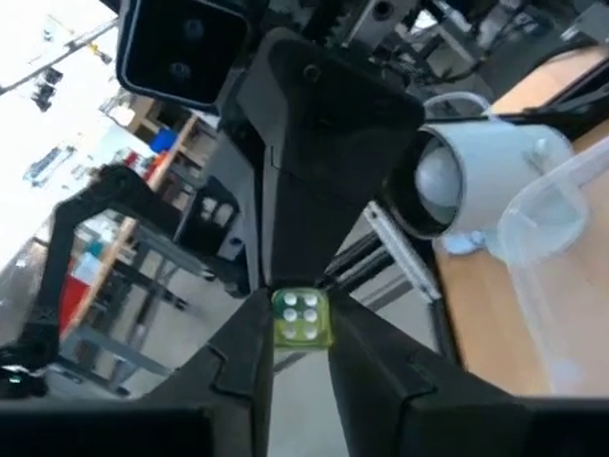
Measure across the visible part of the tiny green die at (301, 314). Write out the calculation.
Actual size ~ 1.6 cm
Opposite edges: (300, 287), (304, 350)
Size in the image = sqrt((304 - 300)**2 + (350 - 287)**2) = 63 px
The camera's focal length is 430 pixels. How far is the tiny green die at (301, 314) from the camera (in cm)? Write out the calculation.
Distance = focal length * actual size / size in the image = 430 * 1.6 / 63 = 10.9 cm
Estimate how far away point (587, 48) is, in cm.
55.5
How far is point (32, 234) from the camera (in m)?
4.368
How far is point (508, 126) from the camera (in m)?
0.395
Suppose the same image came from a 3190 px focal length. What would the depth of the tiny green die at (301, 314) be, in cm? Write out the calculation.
Distance = focal length * actual size / size in the image = 3190 * 1.6 / 63 = 81.0 cm
